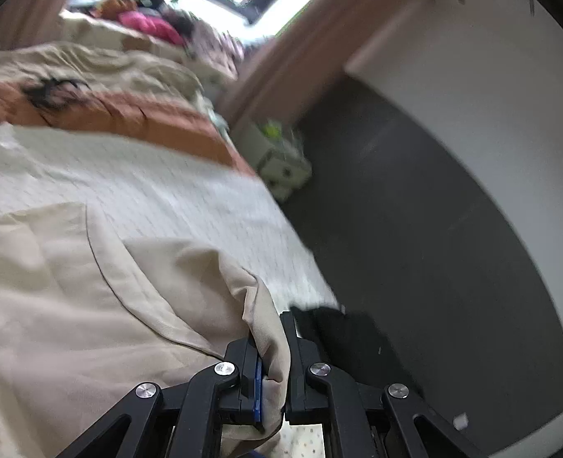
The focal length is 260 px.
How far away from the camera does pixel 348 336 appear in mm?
493

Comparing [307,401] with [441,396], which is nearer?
[307,401]

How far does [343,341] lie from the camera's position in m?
0.477

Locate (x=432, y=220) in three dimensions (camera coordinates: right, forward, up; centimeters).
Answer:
(84.4, 123.9, 6.4)

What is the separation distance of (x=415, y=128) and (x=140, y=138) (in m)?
1.465

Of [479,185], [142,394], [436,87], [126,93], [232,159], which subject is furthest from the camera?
[436,87]

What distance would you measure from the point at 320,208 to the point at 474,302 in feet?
3.736

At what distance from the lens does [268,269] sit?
24.69 inches

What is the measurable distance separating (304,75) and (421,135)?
2.773ft

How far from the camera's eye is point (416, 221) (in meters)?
1.299

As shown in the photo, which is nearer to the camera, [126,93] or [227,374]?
[227,374]

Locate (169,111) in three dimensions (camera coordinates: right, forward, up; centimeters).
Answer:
(-34.8, 69.5, 38.2)

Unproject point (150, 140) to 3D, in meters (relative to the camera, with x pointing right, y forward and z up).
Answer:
(-0.359, 0.610, 0.254)

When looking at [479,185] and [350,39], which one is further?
[350,39]

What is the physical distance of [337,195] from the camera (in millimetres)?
1629

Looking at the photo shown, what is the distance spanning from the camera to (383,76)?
147.1 cm

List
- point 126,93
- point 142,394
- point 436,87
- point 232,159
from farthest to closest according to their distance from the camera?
point 436,87, point 232,159, point 126,93, point 142,394

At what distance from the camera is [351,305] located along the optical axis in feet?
4.865

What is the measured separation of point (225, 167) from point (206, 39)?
3.484 ft

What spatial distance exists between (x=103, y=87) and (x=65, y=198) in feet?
1.471

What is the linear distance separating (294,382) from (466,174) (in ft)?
5.029

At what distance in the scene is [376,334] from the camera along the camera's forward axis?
0.613m

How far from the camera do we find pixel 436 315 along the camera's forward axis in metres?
1.153
